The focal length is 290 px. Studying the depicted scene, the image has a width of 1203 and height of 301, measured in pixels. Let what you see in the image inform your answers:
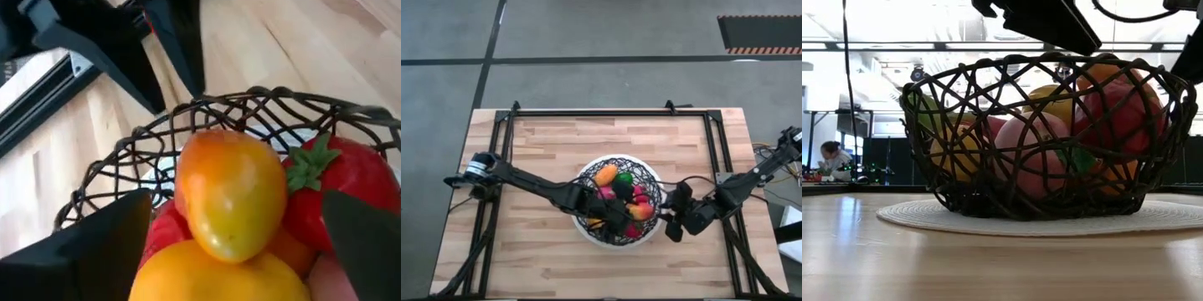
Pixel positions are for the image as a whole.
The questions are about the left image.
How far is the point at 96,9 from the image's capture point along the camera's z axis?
0.174 m

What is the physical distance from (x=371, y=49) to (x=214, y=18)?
0.218 metres

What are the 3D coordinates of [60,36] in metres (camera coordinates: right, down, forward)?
(-0.080, -0.065, 0.168)

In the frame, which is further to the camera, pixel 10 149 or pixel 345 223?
pixel 10 149

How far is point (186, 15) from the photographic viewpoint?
0.147 metres

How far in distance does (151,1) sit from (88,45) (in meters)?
0.045

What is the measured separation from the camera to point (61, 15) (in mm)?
160

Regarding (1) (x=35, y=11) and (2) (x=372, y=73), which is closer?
(1) (x=35, y=11)

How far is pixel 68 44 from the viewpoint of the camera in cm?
17.1

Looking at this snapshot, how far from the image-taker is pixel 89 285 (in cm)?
6.5

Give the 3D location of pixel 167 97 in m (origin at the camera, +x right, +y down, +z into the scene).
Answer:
(-0.044, -0.070, 0.389)

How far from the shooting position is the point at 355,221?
8.3 cm

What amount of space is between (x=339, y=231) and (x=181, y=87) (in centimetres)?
32.1

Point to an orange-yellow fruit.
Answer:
(231, 194)

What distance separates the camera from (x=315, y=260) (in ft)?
0.527

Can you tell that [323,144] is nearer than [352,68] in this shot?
Yes

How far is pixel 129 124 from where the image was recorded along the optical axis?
1.382ft
